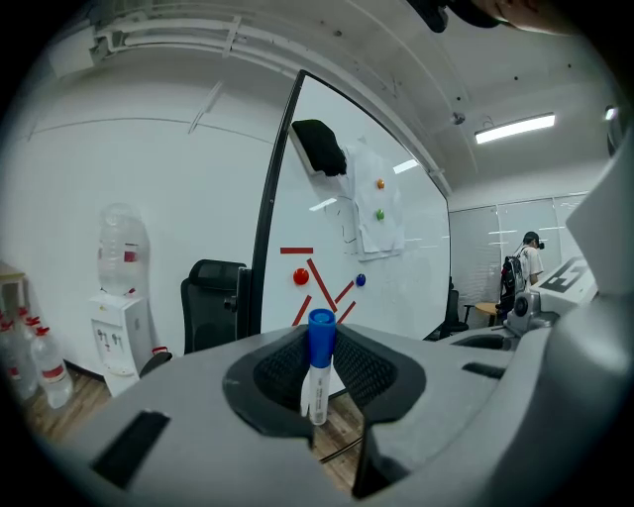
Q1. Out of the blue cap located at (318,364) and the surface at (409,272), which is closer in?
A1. The blue cap located at (318,364).

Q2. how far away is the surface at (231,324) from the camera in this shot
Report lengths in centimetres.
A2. Around 77.6cm.

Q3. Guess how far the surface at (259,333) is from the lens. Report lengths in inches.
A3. Around 8.7in.

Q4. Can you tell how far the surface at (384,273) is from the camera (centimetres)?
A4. Around 39.9cm.

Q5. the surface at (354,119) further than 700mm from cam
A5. No.

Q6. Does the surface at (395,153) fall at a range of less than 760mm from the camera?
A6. Yes.

